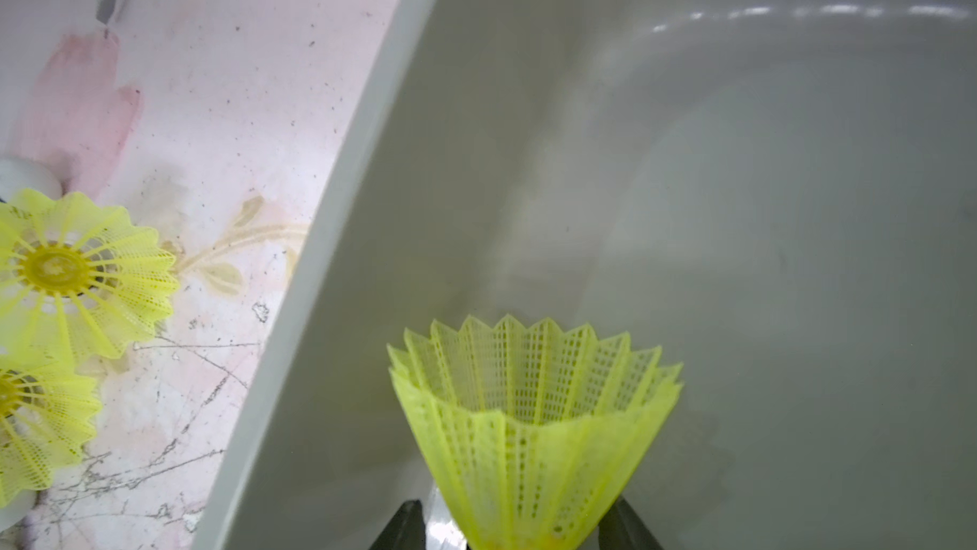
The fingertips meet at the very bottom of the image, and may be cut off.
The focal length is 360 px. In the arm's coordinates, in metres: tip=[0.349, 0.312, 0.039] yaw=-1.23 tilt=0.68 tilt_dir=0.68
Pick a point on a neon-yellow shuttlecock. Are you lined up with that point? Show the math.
Neon-yellow shuttlecock: at (528, 445)
Where the gripper would land if lowered straight down: (510, 518)
Offset right in the picture ≈ 0.011 m
Offset up in the picture ≈ 0.023 m
Picture right, in the arm's axes = (cos(yaw), sin(yaw)) = (cos(-1.23), sin(-1.23)) = (0.334, -0.942)
Picture up, in the arm's axes = (-sin(yaw), cos(yaw)) = (0.942, 0.334)
Move = offset right × picture right + offset up × picture up = 0.011 × (0.334, -0.942) + 0.023 × (0.942, 0.334) = (0.025, -0.003) m
Goal = tip + move = (0.349, 0.312) + (0.025, -0.003) = (0.374, 0.309) m
Length of the move = √(0.025² + (-0.003)²) = 0.025 m
Lined up (within 0.02 m)? 0.025 ≥ 0.02, so no
